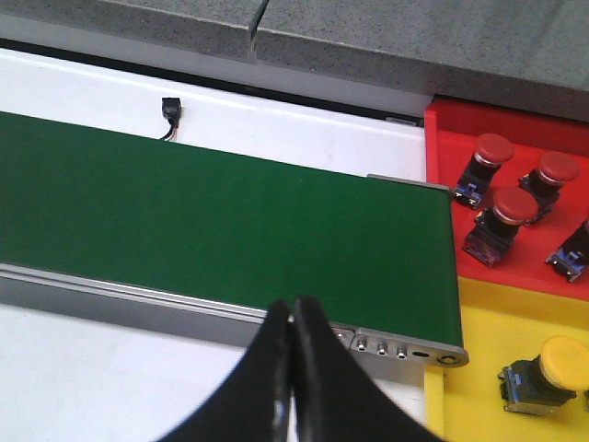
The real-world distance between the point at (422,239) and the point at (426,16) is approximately 32 centimeters.
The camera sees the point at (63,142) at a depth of 40 centimeters.
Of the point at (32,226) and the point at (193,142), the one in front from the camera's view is the point at (32,226).
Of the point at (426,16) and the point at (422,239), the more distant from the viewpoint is the point at (426,16).
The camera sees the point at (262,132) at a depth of 54 centimeters.
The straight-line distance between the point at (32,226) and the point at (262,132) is 27 centimeters.
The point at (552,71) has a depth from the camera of 50 centimeters.
